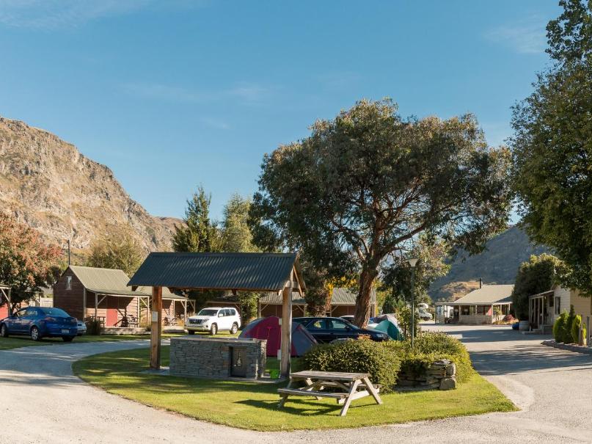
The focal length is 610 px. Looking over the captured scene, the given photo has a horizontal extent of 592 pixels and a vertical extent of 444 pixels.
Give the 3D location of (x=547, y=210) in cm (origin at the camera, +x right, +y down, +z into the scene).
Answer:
(1022, -45, 2457)

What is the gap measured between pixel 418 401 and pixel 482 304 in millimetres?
60712

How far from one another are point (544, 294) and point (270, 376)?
33763 millimetres

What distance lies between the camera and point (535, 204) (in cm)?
2551

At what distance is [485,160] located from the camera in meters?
27.1

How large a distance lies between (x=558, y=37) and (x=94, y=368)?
80.6ft

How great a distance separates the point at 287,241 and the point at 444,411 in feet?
65.4

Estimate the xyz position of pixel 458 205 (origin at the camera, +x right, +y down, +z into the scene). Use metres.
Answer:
(7.46, -0.77, 27.84)

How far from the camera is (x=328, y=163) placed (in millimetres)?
26093

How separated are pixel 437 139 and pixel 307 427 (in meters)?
18.8

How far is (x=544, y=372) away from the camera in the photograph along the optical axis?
700 inches

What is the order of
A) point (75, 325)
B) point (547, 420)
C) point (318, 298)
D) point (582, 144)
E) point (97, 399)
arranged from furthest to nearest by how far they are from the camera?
1. point (318, 298)
2. point (75, 325)
3. point (582, 144)
4. point (97, 399)
5. point (547, 420)

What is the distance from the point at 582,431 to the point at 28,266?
119 ft

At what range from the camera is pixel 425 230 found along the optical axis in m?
29.7

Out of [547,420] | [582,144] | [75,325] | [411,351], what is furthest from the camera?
[75,325]

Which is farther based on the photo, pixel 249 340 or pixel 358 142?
pixel 358 142

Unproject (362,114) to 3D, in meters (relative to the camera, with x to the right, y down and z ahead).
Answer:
(3.05, -4.92, 27.88)

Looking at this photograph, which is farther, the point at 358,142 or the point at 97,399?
the point at 358,142

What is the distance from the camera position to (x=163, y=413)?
446 inches

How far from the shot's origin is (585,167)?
25.3 metres

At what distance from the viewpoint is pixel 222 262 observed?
17.4 m

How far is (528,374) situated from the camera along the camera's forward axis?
56.8 feet

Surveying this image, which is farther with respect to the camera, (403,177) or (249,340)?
(403,177)
